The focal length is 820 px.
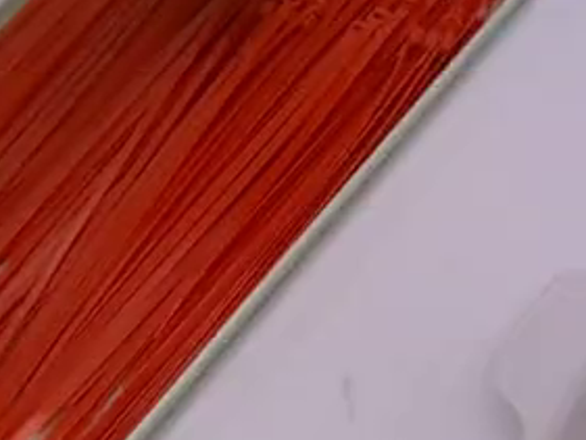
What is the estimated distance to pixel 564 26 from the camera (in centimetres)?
39.9

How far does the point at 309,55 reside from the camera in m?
0.406

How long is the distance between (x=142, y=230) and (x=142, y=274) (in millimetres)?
24

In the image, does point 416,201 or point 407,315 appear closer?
point 407,315

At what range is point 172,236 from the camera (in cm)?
37.1

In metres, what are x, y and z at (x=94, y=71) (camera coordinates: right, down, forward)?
(-0.107, -0.080, 0.441)

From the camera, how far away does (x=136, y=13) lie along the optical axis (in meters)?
0.455

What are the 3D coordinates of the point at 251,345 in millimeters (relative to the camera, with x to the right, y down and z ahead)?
(-18, 54, 347)

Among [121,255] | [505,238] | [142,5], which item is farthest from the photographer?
[142,5]

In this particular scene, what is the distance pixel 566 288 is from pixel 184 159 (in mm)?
186

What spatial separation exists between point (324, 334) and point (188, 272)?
0.218ft

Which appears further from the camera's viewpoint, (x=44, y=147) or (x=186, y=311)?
(x=44, y=147)

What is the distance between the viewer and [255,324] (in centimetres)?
35.2

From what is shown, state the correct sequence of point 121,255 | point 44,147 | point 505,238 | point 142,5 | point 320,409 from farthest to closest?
1. point 142,5
2. point 44,147
3. point 121,255
4. point 505,238
5. point 320,409

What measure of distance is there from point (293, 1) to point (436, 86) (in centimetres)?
9.1

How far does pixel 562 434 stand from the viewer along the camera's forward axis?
26.5 cm

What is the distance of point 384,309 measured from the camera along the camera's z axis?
0.343 meters

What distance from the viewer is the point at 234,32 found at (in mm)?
426

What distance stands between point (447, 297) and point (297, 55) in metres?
0.146

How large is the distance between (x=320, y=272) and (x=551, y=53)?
0.149 m

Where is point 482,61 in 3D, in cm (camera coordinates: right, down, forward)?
(8.8, -7.3, 39.8)

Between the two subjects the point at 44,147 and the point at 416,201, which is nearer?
the point at 416,201

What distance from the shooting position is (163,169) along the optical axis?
1.283 ft
